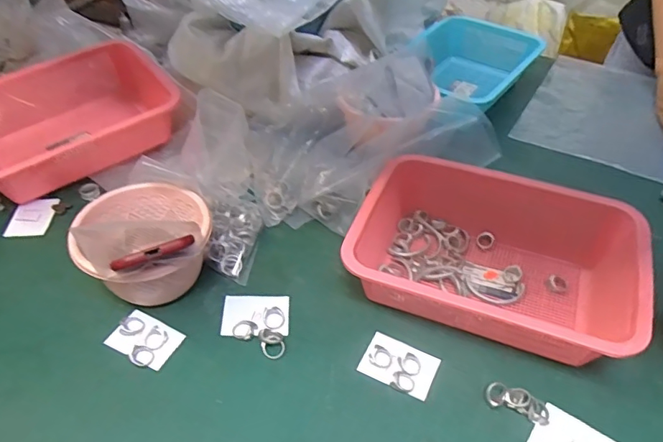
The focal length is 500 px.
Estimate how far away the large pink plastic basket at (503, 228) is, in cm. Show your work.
Edges: (350, 226), (655, 313)
Physical size ≈ 37.1 cm
Size in pixels = √((655 − 350)² + (313 − 226)²) = 317 px
Distance = focal length × physical size ÷ size in pixels = 500 × 37.1 ÷ 317 = 58.5 cm
